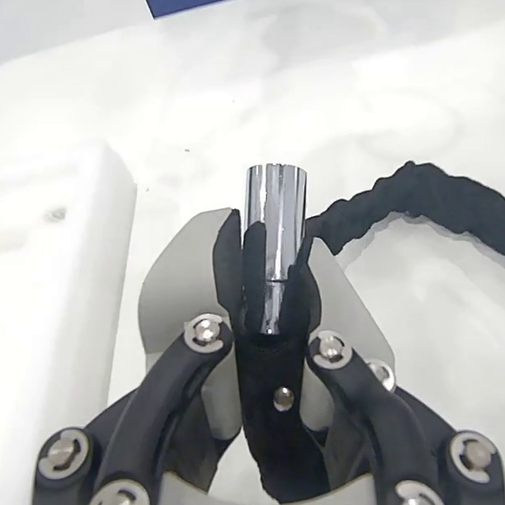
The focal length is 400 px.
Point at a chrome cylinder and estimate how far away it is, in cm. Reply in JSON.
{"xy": [275, 195], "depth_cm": 11.4}
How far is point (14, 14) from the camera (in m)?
2.07
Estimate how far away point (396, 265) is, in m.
0.22
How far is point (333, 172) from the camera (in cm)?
26.7
